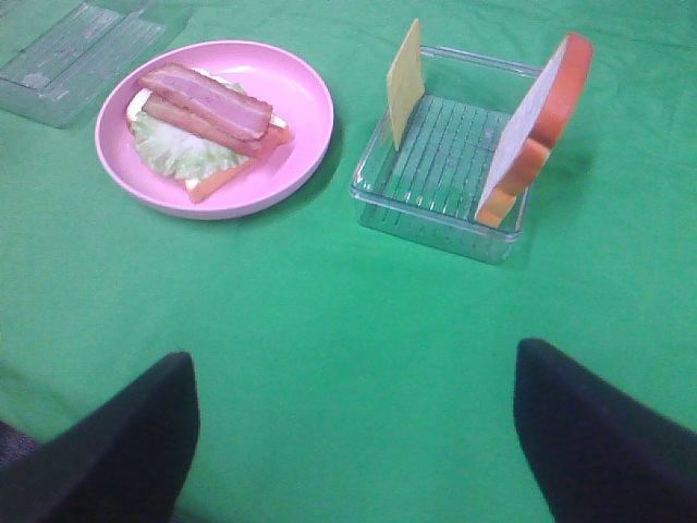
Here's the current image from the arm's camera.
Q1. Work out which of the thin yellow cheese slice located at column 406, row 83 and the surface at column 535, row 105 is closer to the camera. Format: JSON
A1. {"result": "surface at column 535, row 105"}

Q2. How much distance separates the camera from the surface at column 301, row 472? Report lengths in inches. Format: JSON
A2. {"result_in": 13.5}

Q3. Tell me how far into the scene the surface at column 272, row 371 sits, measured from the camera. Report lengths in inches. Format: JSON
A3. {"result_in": 14.9}

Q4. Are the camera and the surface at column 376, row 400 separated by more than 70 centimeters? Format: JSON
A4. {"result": false}

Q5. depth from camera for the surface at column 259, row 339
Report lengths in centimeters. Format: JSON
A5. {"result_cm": 39.2}

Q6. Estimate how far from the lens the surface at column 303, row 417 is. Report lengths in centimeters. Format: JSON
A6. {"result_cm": 36.2}

